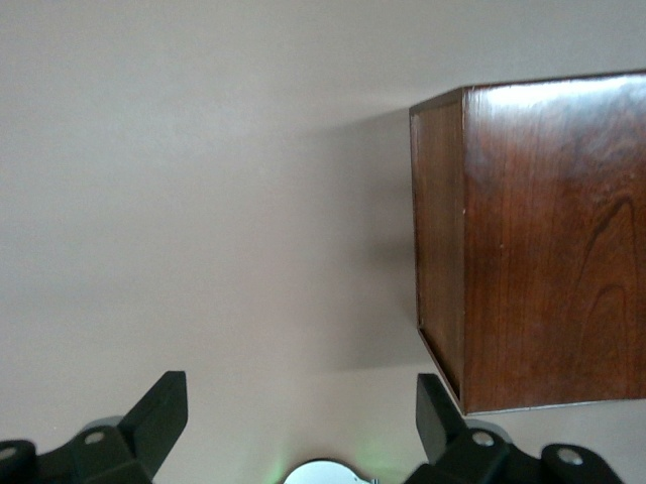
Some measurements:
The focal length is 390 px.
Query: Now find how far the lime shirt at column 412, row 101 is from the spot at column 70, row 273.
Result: There isn't a lime shirt in this view.
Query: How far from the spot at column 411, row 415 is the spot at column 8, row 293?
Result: 68.7 cm.
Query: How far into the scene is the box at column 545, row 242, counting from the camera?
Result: 38.3 cm.
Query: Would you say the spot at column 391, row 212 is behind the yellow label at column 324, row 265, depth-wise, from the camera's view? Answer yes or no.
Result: There isn't a yellow label in this view.
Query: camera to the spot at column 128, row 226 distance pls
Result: 58.8 cm.
